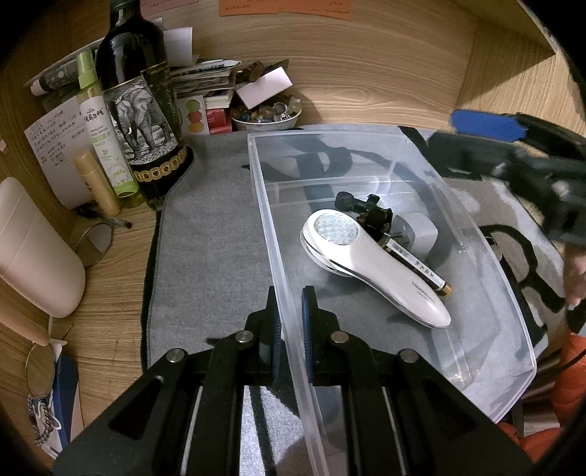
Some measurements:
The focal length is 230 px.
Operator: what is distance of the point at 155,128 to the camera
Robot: 16.0 cm
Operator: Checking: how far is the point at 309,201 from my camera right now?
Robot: 23.7 cm
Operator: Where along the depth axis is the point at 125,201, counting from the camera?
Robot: 23.1 cm
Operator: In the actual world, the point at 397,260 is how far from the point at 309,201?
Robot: 11.2 cm
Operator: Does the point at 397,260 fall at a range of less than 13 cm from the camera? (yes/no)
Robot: No
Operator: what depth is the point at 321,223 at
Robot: 17.1 cm
